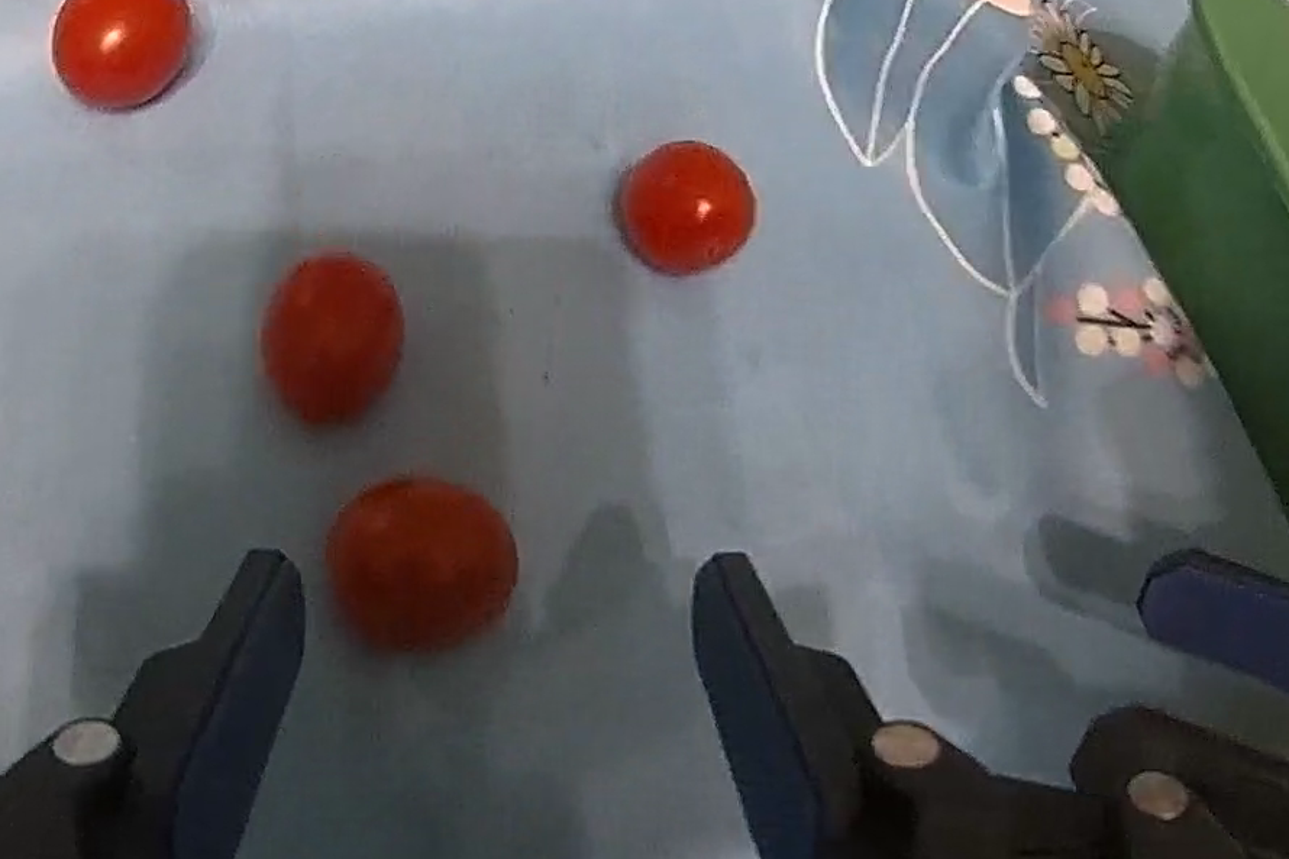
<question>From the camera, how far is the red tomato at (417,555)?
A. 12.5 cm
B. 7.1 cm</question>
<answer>A</answer>
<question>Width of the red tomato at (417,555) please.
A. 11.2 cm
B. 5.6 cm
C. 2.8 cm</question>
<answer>C</answer>
